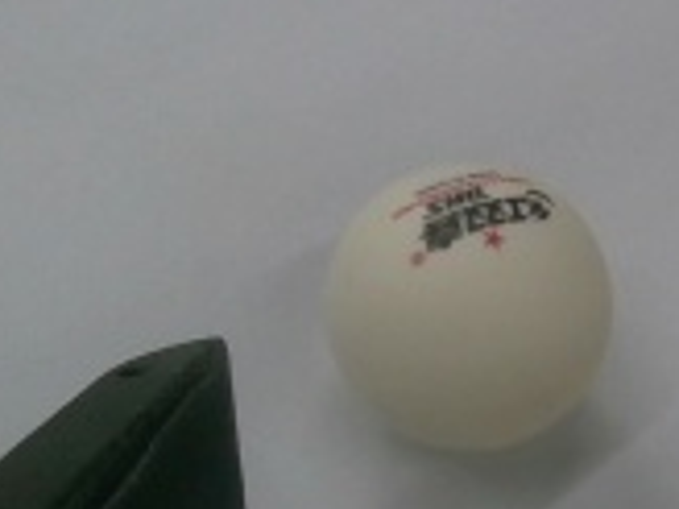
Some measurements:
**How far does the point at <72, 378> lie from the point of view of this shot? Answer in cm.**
About 14.5 cm.

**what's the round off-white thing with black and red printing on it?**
it's a table tennis ball.

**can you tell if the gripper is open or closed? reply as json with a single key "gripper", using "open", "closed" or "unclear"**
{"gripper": "unclear"}

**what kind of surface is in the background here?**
a plain, light grey surface

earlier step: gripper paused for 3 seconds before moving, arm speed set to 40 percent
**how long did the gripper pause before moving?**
3 seconds

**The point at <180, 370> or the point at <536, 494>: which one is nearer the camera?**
The point at <180, 370>.

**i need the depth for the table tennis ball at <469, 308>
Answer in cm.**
About 10.7 cm.

